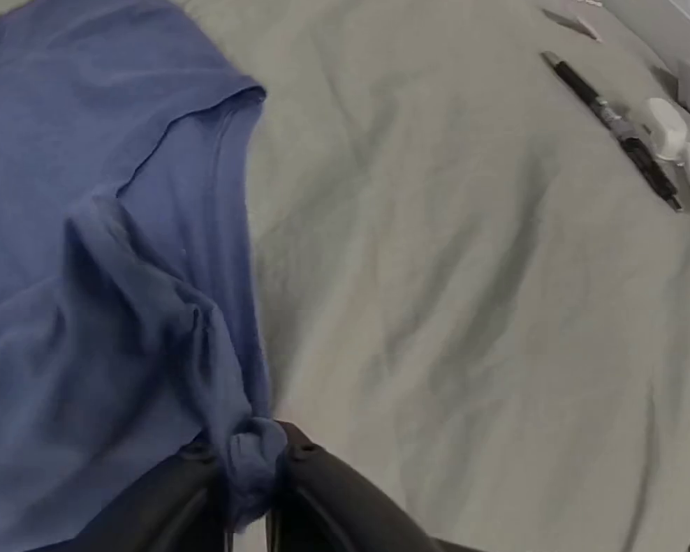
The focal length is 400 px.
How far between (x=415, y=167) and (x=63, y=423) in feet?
0.657

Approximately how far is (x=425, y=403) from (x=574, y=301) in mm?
90

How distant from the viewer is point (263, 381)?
0.472 feet

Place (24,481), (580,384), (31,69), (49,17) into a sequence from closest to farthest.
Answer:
(24,481) → (580,384) → (31,69) → (49,17)

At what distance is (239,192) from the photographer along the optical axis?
0.577ft

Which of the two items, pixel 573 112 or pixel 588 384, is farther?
pixel 573 112

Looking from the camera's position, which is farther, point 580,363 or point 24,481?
point 580,363

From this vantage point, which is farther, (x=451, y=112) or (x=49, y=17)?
(x=49, y=17)

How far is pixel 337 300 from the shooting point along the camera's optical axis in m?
0.161

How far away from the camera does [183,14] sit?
0.754 feet

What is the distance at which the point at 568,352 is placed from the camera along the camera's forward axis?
163mm

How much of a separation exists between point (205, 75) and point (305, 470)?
214 millimetres

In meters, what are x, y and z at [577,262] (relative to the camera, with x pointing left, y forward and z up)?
(-0.119, 0.182, 0.006)

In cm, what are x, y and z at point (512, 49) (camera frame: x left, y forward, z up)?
(-13.3, 25.2, 16.1)

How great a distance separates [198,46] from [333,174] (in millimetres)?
134

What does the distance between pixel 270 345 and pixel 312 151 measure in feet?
0.324

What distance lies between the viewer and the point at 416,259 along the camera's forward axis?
0.172 metres

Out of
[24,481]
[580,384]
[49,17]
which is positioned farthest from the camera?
[49,17]

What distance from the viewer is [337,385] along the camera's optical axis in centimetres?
14.7

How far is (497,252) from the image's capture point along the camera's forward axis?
17.8 centimetres

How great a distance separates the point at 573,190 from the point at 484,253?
7.8cm

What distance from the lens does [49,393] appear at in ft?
0.416

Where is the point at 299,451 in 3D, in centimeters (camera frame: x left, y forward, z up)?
(0.9, 8.6, -4.0)
